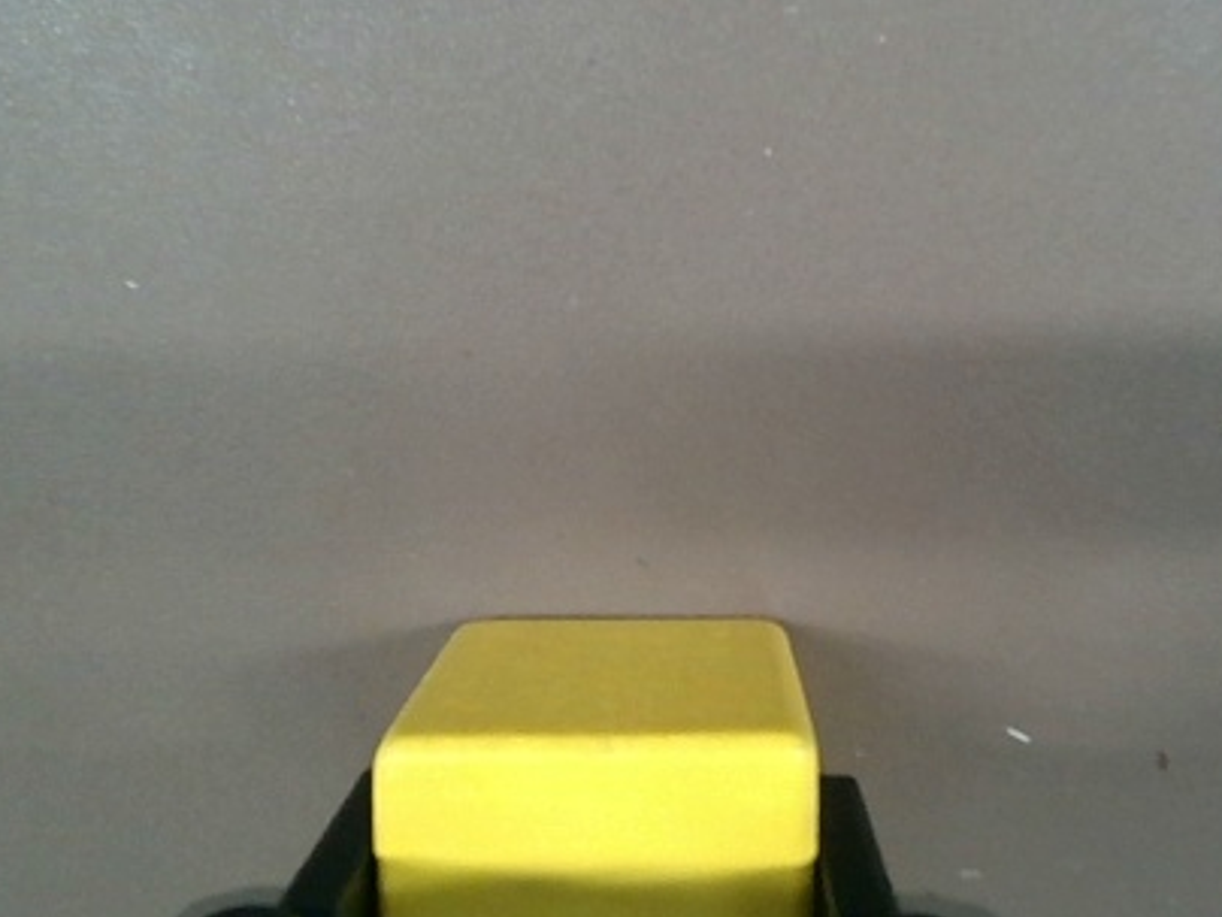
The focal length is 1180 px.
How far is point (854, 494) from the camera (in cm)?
17.1
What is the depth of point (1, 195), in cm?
16.5
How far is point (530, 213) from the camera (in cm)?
16.4
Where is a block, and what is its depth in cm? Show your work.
Pixel: (597, 821)
Opposite edges: (379, 877), (815, 877)
Size in the image = 815 - 379 = 436 px
Physical size: about 5.0 cm
Distance from the camera = focal length * physical size / size in the image = 1180 * 5.0 / 436 = 13.5 cm
